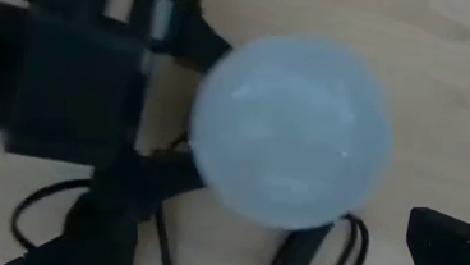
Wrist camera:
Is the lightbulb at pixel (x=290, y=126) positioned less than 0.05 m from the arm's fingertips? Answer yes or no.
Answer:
Yes
